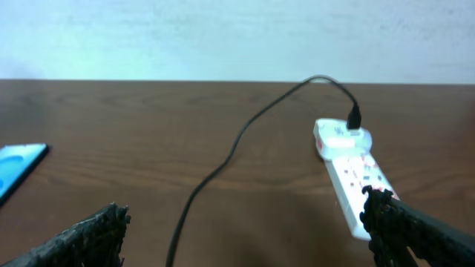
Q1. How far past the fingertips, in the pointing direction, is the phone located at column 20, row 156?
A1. ~25.1 cm

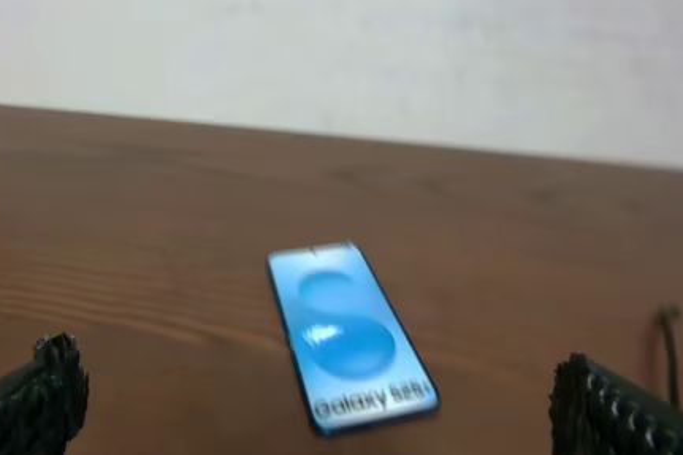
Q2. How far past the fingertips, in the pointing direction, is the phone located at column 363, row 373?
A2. ~15.6 cm

